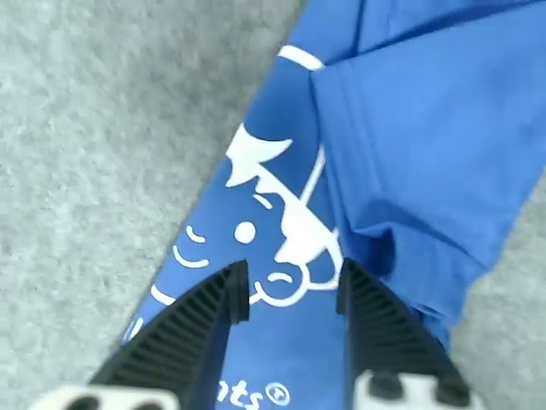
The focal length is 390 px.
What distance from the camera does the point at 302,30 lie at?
14.2cm

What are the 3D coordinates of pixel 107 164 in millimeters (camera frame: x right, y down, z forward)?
(-68, -16, 167)

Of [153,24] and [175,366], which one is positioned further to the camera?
[153,24]

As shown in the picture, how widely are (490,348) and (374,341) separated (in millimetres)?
122

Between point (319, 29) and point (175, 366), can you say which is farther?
point (319, 29)

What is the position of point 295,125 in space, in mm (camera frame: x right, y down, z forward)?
(12, -29, 153)

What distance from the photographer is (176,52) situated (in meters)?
0.149

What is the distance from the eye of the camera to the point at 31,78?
15.6cm

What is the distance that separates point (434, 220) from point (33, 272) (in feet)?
0.608

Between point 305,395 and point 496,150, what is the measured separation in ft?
0.471

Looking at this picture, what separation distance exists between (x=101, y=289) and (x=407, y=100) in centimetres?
16.1

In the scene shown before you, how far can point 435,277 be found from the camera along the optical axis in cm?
16.0

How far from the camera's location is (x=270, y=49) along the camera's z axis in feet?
0.480

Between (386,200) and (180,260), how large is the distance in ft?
0.307

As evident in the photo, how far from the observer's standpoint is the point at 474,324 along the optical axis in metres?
0.176

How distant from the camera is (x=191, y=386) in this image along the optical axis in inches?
3.13

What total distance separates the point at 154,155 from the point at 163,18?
5.3 centimetres

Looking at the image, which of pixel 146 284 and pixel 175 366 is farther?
pixel 146 284

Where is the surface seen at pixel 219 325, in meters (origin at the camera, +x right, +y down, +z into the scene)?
(-0.013, 0.033, 0.105)

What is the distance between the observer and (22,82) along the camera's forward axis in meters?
0.157

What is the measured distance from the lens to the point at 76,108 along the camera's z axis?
15.9 centimetres
